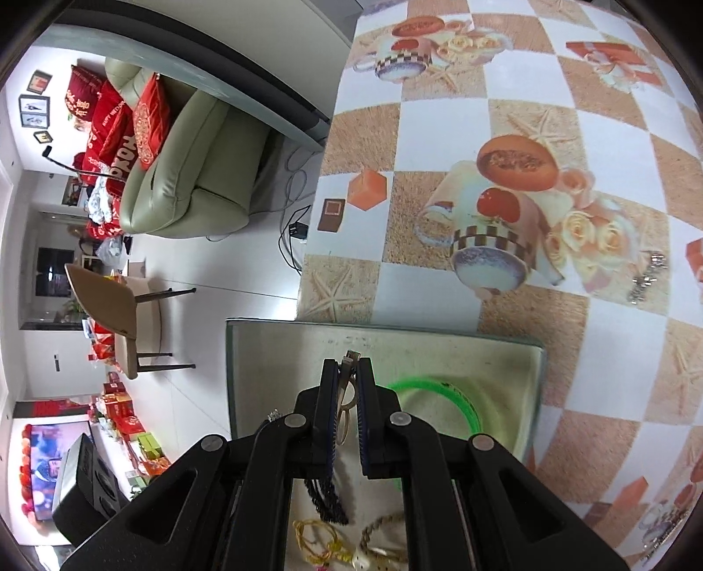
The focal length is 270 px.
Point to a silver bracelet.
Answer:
(648, 275)

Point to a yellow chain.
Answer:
(314,540)

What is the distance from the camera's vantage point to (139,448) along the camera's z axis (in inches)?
69.73

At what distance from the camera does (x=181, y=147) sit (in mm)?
539

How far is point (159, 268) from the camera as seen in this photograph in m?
1.752

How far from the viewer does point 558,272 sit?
0.113 m

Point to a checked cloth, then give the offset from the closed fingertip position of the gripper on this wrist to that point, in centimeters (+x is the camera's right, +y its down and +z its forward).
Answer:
(440, 110), offset (6.5, -16.9, 1.7)

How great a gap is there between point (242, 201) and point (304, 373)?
31.55 inches

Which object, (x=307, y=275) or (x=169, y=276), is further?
(x=169, y=276)

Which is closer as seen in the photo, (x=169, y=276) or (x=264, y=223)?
(x=264, y=223)

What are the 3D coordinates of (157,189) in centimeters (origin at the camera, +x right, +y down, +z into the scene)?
(-53.6, -31.9, 59.0)

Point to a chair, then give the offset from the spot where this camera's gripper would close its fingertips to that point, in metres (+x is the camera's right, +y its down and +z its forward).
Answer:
(119, 316), offset (-1.108, 0.044, 0.860)

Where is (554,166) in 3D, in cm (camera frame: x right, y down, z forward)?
(12.4, -7.9, 10.9)

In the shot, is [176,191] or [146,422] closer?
[176,191]

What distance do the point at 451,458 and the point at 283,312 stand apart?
95.8 centimetres

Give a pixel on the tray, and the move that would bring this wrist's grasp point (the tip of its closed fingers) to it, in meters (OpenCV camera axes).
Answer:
(246, 352), offset (-0.082, 0.006, 0.083)

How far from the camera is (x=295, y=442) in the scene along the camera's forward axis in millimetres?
71

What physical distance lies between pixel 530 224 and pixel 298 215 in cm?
92.1

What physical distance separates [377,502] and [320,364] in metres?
0.115

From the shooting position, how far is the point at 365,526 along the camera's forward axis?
16.0 cm

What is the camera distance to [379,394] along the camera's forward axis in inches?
3.85

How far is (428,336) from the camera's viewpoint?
0.490 ft

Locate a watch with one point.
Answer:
[378,545]
